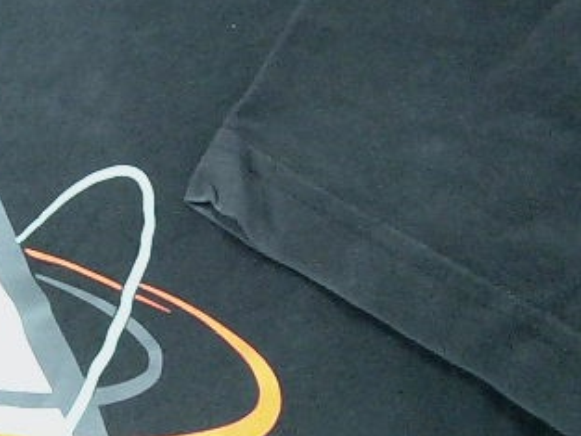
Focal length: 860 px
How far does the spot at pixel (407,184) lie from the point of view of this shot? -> 0.251 metres
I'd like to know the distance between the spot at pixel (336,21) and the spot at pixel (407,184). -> 0.055 metres
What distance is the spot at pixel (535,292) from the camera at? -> 0.234 metres
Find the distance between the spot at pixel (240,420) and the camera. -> 0.259 metres
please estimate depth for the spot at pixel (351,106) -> 0.260 metres
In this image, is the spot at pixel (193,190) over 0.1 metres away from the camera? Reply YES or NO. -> YES
